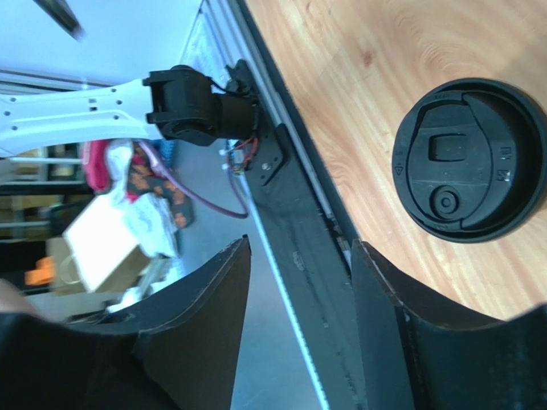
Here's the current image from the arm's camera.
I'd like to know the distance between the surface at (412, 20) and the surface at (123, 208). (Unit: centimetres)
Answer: 82 cm
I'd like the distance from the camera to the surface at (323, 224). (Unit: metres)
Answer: 0.43 m
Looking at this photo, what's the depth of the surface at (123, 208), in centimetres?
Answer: 95 cm
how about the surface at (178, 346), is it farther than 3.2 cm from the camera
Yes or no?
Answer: Yes
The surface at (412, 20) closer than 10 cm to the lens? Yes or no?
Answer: No
